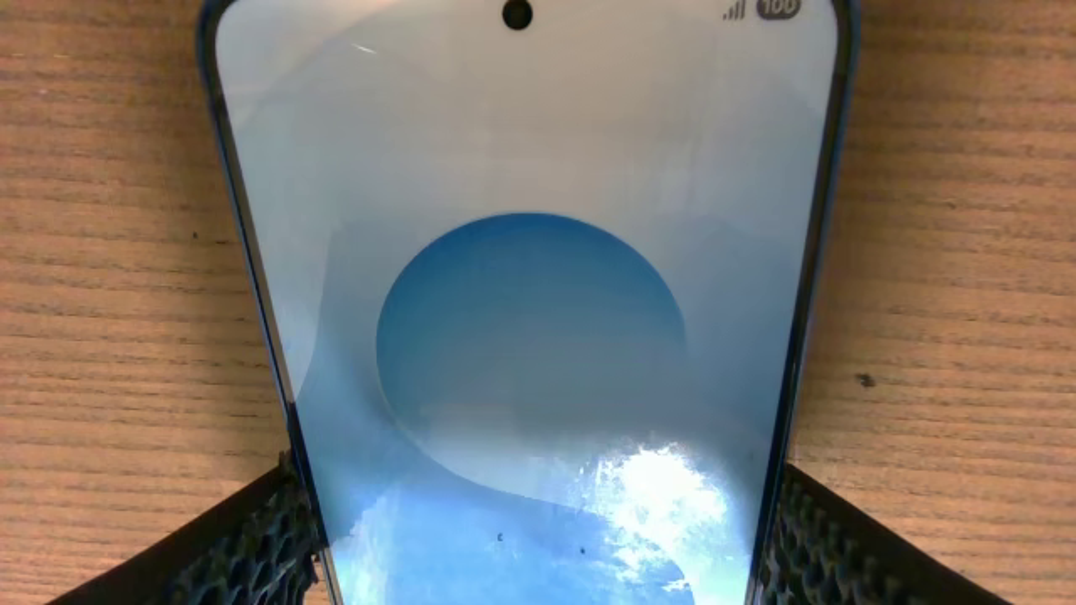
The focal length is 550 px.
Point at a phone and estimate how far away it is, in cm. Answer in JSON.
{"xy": [528, 168], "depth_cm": 7.0}
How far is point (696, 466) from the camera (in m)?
0.086
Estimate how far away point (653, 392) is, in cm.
8.1
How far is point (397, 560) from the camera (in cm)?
9.5
